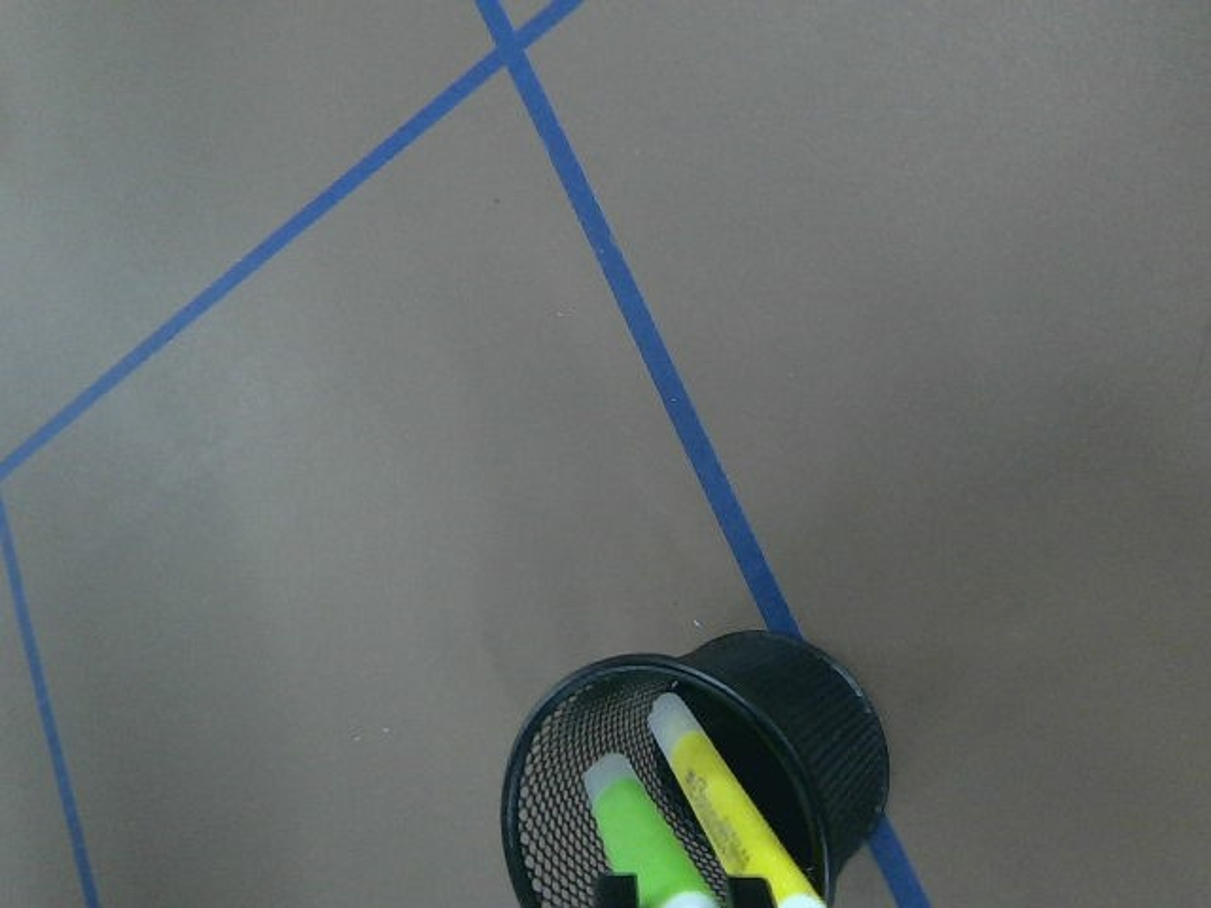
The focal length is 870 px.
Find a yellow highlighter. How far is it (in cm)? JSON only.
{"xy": [746, 846], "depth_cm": 18.7}
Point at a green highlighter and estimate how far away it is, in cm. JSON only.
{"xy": [646, 850], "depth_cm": 18.0}
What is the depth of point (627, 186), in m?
0.34
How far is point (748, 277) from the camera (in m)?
0.32
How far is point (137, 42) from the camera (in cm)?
48.3
